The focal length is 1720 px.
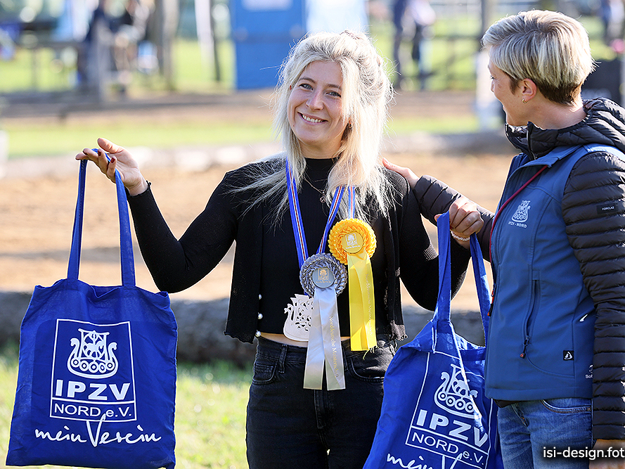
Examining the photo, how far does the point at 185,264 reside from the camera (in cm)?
544

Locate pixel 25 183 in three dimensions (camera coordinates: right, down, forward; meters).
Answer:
(-3.88, -0.69, 23.31)

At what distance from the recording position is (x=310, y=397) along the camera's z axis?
17.1ft

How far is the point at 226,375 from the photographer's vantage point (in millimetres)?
10418

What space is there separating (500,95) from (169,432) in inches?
54.4

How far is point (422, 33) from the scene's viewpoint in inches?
1760

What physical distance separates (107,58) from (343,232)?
39017 millimetres

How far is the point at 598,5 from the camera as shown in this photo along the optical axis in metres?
62.8

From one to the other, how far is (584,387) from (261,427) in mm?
1270

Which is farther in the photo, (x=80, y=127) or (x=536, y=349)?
(x=80, y=127)

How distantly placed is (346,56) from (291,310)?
2.69ft

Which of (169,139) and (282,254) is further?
(169,139)

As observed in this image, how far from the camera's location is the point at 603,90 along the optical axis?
94.1 feet

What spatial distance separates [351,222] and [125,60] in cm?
4193

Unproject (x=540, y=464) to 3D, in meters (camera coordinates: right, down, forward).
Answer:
(0.59, 0.60, 4.46)

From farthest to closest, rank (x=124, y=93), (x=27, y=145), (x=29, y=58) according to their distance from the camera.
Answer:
1. (x=29, y=58)
2. (x=124, y=93)
3. (x=27, y=145)

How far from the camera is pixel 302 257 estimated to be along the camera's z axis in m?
5.30

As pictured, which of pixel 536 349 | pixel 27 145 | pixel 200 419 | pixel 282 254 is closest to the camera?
pixel 536 349

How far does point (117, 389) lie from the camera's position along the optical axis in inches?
196

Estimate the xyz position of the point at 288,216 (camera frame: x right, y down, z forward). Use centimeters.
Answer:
(-8, -6, 543)

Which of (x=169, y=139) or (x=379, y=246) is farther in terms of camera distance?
(x=169, y=139)

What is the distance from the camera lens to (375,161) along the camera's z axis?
5.53 metres

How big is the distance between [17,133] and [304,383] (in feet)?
91.4
